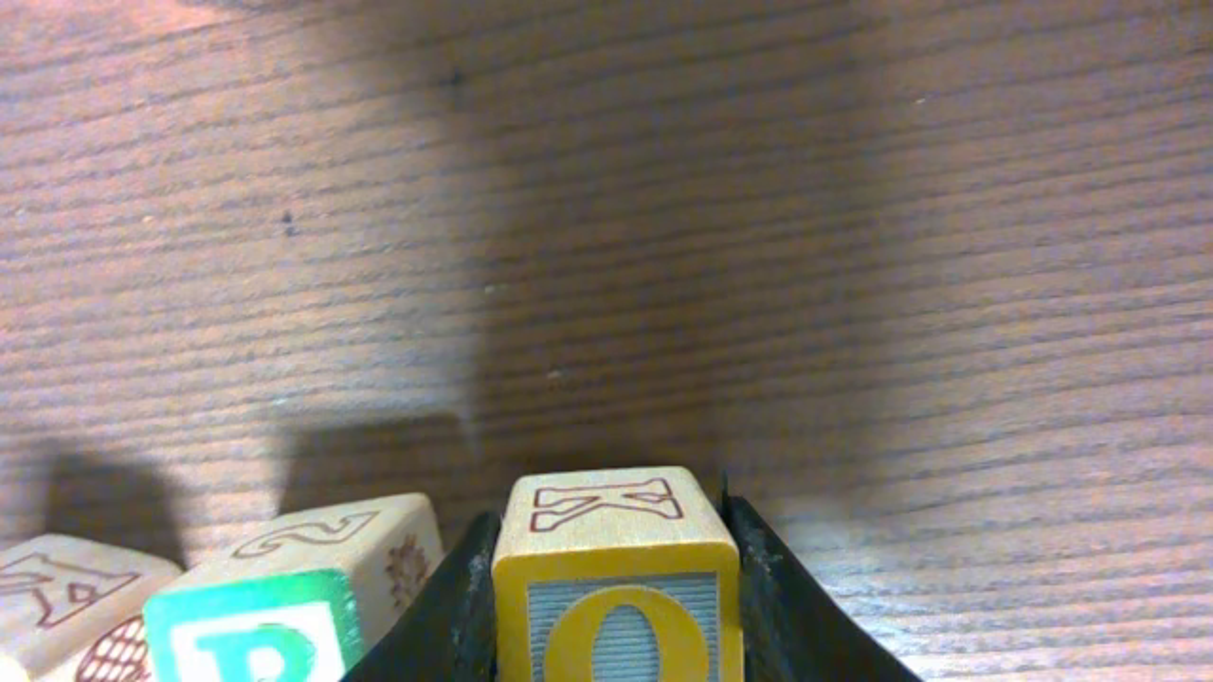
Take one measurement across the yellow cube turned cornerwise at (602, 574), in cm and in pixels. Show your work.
Physical span ≈ 3.0 cm
Endpoints: (493, 574), (738, 574)
Apparent span = 738 − 493 = 245 px
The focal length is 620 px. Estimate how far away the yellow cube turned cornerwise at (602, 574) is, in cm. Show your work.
Distance = focal length × physical span ÷ apparent span = 620 × 3.0 ÷ 245 = 7.6 cm
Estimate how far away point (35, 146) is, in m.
0.110
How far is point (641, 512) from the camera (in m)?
0.084
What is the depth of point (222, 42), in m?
0.105
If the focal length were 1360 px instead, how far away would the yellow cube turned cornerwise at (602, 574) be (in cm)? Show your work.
Distance = focal length × physical span ÷ apparent span = 1360 × 3.0 ÷ 245 = 16.7 cm
